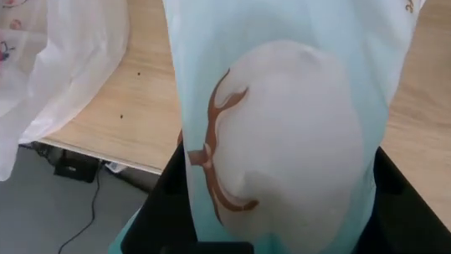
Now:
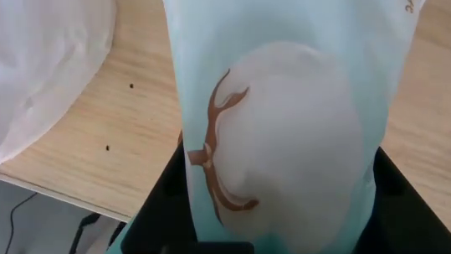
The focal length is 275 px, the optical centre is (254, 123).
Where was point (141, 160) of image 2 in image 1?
[145, 122]
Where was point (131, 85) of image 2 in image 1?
[140, 74]
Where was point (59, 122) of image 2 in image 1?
[91, 103]
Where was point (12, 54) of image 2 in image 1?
[61, 44]
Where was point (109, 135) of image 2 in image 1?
[123, 108]
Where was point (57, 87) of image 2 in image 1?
[88, 68]
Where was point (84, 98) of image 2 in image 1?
[108, 85]
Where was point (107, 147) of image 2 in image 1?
[122, 117]
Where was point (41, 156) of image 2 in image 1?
[79, 126]
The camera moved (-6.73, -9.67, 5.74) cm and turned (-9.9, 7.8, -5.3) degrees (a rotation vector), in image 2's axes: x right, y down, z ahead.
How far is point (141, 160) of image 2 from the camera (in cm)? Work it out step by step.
Match in image 1: (145, 122)
Lens distortion: small
Corrected for the turn = (145, 122) rotated by (9.9, -7.8, 5.3) degrees = (99, 59)
Shift in y = 59 - 160 = -101 px
Pixels from centre = 59 - 123 = -64 px
Depth = (focal length * move down - pixels from centre * move ahead) / shift = (275 * (-9.67) - (-64) * 5.74) / (-101) = (-2659.25 - (-367.36)) / (-101) = -2291.89 / (-101) = 22.7 cm
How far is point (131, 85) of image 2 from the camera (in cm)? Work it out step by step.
Match in image 1: (140, 74)
Lens distortion: small
Corrected for the turn = (140, 74) rotated by (9.9, -7.8, 5.3) degrees = (94, 4)
Shift in y = 4 - 85 = -81 px
Pixels from centre = 4 - 123 = -119 px
Depth = (focal length * move down - pixels from centre * move ahead) / shift = (275 * (-9.67) - (-119) * 5.74) / (-81) = (-2659.25 - (-683.06)) / (-81) = -1976.19 / (-81) = 24.4 cm
